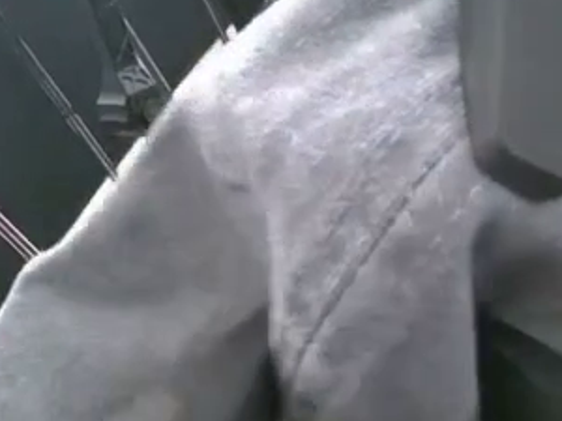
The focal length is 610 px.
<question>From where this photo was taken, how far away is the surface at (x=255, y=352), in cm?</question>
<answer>It's about 8.4 centimetres away.</answer>
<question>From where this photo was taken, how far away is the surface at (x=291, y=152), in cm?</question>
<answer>Looks like 8.0 centimetres.</answer>
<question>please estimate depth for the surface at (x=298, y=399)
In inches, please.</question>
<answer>Around 3.2 inches.</answer>
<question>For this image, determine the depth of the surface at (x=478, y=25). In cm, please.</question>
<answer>8.2 centimetres from the camera.</answer>
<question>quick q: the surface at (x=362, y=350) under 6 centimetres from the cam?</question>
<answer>No</answer>
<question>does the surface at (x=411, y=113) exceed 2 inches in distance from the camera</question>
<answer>Yes</answer>
